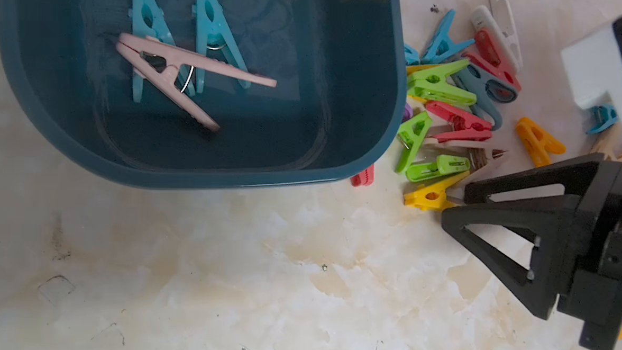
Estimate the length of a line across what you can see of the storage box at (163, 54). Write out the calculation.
True size ≈ 16.1 cm
Endpoints: (0, 54), (403, 54)
Size in pixels = 403 − 0 = 403 px
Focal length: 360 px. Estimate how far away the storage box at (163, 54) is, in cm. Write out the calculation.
Depth = focal length × true size / size in pixels = 360 × 16.1 / 403 = 14.4 cm
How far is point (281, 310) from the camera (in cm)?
20.9
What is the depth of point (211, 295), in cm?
19.6
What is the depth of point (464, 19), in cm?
28.1
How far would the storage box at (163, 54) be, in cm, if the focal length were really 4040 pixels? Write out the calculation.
Depth = focal length × true size / size in pixels = 4040 × 16.1 / 403 = 161.4 cm
